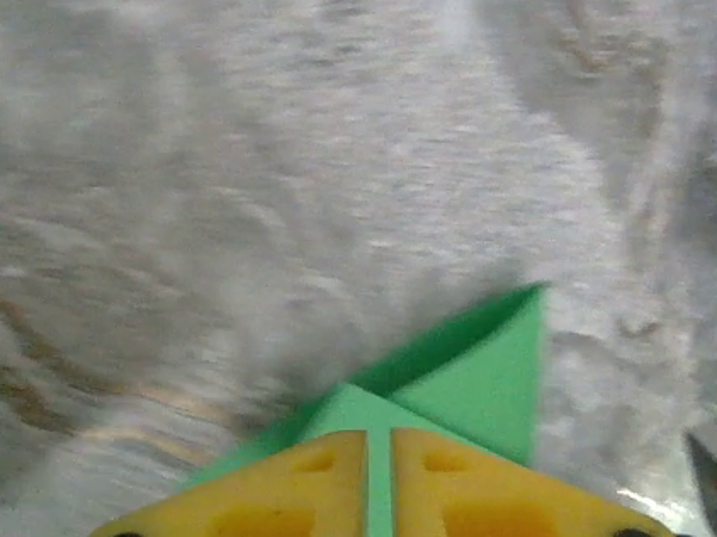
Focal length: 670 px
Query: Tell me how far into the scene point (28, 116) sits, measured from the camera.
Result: Close to 3.1 inches.
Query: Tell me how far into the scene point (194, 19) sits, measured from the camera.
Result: Close to 3.5 inches.
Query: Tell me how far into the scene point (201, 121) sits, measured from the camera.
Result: Close to 3.7 inches.
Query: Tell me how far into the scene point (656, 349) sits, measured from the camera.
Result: Close to 9.8 inches.
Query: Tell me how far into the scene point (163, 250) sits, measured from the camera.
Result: Close to 3.8 inches.
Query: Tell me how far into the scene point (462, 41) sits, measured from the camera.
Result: Close to 5.0 inches.
